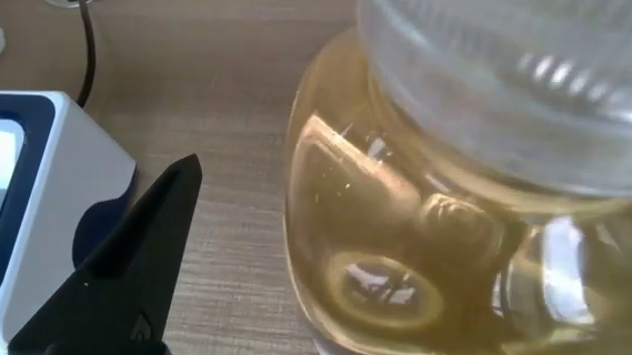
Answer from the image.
how much further is the spot at pixel (x=66, y=143) than the spot at pixel (x=166, y=263) from the cam
A) 0.7 cm
B) 1.4 cm
C) 2.8 cm
D) 5.6 cm
=> D)
What depth would a depth sensor at the camera report for the spot at pixel (x=319, y=348)?
A) 16.5 cm
B) 78.8 cm
C) 36.1 cm
=> A)
Identify the one closer to the camera: the spot at pixel (x=17, y=101) or the spot at pixel (x=238, y=198).
A) the spot at pixel (x=17, y=101)
B) the spot at pixel (x=238, y=198)
=> A)
What's the range from the camera to the spot at pixel (x=176, y=38)?
A) 26.5 cm
B) 46.2 cm
C) 80.5 cm
D) 15.2 cm
=> A)
How far is the spot at pixel (x=66, y=143) to the spot at pixel (x=17, y=101)?
A) 3.0 cm
B) 4.3 cm
=> A)
